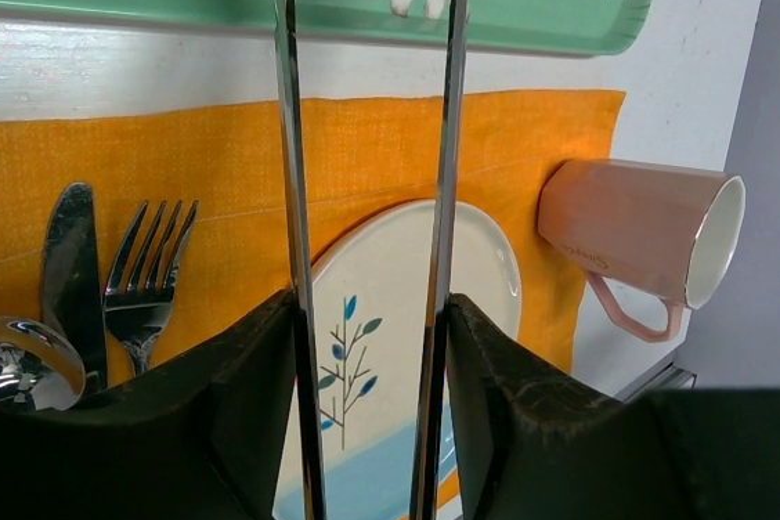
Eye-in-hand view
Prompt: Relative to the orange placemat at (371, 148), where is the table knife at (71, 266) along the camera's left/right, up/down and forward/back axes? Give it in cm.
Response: left 10.2 cm, then down 5.3 cm, then back 7.0 cm

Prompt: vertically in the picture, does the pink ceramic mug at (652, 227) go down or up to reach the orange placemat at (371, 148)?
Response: up

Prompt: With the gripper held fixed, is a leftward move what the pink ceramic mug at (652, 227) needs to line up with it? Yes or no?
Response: yes

